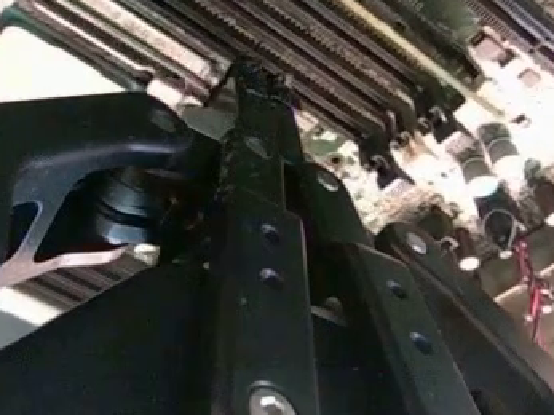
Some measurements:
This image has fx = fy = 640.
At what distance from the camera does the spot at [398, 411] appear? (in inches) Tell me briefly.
The z-distance from the camera to the spot at [398, 411] is 3.0 inches.
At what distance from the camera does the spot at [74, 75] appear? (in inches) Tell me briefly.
The z-distance from the camera to the spot at [74, 75] is 6.2 inches.
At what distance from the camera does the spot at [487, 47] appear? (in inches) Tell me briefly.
The z-distance from the camera to the spot at [487, 47] is 6.3 inches.
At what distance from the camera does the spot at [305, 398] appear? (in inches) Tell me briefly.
The z-distance from the camera to the spot at [305, 398] is 2.7 inches.
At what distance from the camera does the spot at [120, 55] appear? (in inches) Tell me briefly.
The z-distance from the camera to the spot at [120, 55] is 6.3 inches.
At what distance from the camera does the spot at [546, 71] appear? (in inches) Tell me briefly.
The z-distance from the camera to the spot at [546, 71] is 6.4 inches.
